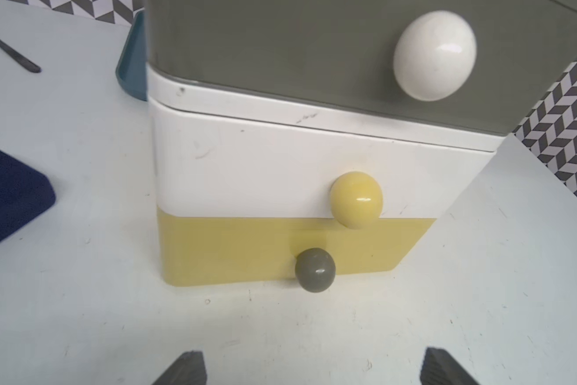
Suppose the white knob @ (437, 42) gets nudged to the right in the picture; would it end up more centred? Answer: no
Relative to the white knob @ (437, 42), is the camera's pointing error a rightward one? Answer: no
